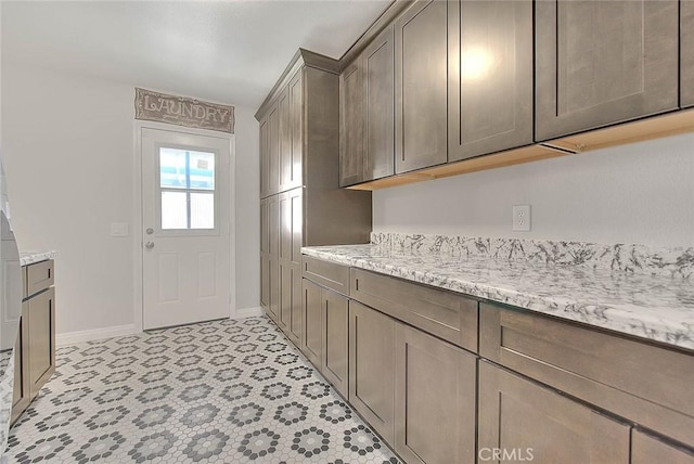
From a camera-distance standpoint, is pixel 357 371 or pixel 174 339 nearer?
pixel 357 371

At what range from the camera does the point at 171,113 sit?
3.13 m

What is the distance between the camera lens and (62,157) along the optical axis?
2.72m

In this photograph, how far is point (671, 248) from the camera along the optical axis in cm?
101

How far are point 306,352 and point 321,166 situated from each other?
1423mm

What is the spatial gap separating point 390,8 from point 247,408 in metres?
2.49

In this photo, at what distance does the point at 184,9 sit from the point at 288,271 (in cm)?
196

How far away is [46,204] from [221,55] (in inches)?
81.5

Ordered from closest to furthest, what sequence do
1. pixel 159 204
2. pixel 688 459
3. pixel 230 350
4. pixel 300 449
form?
pixel 688 459, pixel 300 449, pixel 230 350, pixel 159 204

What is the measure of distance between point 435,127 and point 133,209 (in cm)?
299

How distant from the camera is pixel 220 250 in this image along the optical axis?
3.40m

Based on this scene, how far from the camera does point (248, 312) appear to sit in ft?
11.6

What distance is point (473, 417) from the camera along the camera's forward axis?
3.09 ft

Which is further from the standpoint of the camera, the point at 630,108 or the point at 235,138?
the point at 235,138

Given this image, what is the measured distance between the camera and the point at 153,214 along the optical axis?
307 cm

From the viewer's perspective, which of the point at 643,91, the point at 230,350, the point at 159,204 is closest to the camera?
the point at 643,91

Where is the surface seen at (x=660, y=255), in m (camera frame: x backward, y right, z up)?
(-1.04, 1.09, -0.08)

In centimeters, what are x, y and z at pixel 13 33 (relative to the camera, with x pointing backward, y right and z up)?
(-213, -237, 142)

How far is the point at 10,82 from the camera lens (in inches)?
99.8

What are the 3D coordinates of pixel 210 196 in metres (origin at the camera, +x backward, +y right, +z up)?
(-3.34, -1.52, 0.39)

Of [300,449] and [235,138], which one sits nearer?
[300,449]

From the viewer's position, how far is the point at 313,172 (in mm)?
2311

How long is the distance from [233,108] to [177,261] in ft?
5.97
